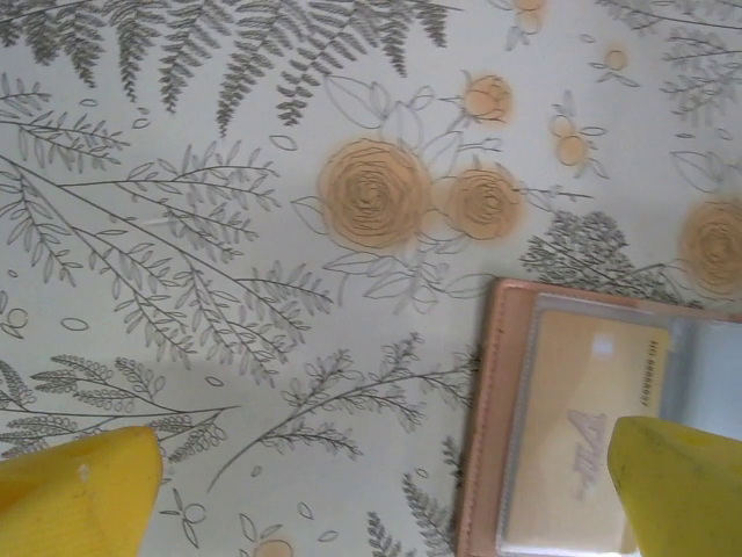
* **the wallet located at x=575, y=360 left-right relation to gripper:** right
* **the wallet located at x=575, y=360 offset from fingertips along pointing direction (inches):** 2.7
